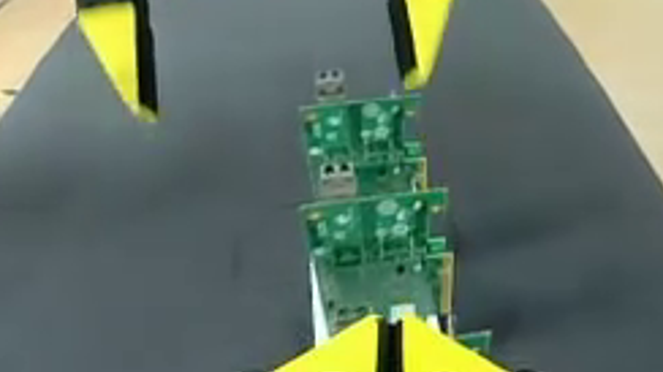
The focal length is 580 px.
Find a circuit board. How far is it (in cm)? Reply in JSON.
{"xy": [360, 145], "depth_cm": 32.0}
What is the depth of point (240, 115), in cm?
55.4
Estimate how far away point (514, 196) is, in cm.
45.1
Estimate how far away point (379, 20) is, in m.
0.70
